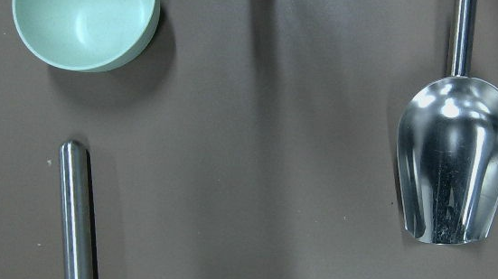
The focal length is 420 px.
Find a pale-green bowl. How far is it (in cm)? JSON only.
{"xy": [87, 4], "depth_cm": 41.7}
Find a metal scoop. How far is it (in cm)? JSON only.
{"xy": [458, 127], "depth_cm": 35.1}
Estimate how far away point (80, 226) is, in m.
0.394
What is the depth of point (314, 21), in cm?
40.5
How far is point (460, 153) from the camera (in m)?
0.352
